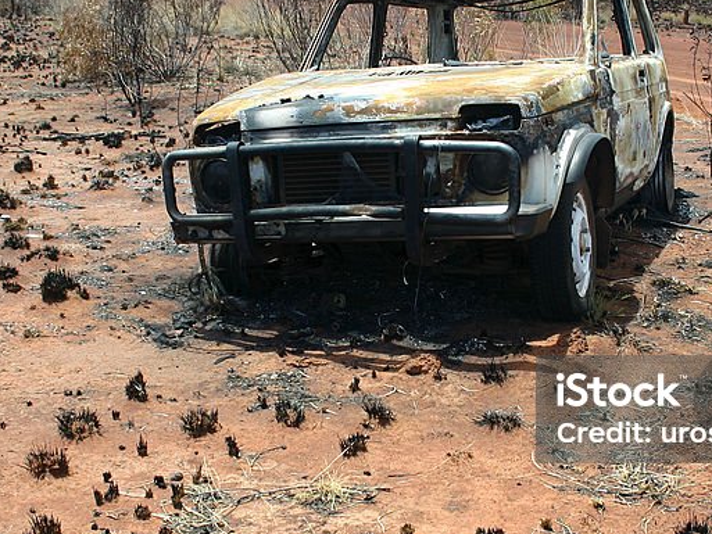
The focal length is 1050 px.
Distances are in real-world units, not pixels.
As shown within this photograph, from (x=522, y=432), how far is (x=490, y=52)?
1120 cm

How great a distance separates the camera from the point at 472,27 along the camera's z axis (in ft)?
48.8

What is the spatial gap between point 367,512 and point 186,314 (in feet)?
9.39

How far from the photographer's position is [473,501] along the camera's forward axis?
4.11 m

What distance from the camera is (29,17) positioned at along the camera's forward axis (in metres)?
35.7

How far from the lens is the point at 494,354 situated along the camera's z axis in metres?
5.58

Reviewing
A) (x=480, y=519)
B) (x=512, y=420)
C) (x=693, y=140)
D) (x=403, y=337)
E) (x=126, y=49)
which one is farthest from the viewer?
(x=126, y=49)

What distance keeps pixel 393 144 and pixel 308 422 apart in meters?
1.41

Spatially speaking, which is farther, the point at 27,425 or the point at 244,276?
the point at 244,276

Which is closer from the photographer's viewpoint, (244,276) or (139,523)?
(139,523)

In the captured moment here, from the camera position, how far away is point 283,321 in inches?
249

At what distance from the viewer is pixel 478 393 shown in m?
5.15

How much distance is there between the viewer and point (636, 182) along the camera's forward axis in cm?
713

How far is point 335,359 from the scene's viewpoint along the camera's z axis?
224 inches

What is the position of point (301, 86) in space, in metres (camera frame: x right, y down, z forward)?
(-0.31, -1.04, 6.07)

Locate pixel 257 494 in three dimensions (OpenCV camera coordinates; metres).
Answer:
(-0.39, 0.91, 4.24)

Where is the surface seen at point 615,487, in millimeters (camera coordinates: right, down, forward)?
(1028, 873, 4148)

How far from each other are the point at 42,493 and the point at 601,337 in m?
2.97

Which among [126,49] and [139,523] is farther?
[126,49]

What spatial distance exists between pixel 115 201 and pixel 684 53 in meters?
17.1

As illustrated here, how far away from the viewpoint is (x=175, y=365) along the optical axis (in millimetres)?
5774

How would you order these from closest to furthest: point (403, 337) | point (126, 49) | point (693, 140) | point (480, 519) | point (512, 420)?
point (480, 519), point (512, 420), point (403, 337), point (693, 140), point (126, 49)

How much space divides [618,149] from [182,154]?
8.97 feet
